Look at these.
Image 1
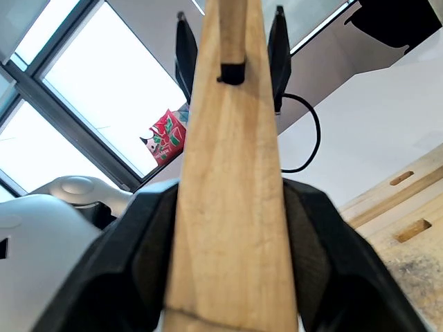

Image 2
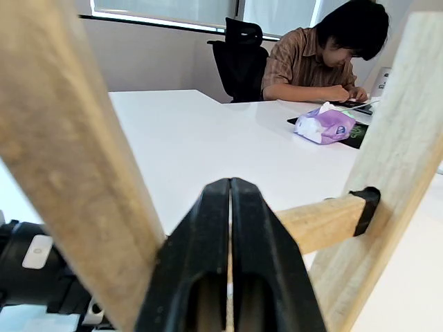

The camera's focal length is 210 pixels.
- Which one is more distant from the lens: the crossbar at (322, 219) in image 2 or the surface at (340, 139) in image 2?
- The surface at (340, 139) in image 2.
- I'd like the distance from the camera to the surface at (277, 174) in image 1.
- Around 8.4 cm.
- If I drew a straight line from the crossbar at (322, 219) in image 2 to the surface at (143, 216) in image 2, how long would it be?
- Around 8.5 cm.
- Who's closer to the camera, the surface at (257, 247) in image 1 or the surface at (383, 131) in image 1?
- The surface at (257, 247) in image 1.
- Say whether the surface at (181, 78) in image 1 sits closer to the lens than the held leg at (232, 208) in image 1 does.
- No.
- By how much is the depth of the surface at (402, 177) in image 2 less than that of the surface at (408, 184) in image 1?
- 17.0 cm.
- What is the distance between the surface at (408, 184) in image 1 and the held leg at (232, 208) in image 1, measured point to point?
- Around 32.0 cm.
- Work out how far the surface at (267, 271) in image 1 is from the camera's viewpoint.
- Around 6.7 cm.
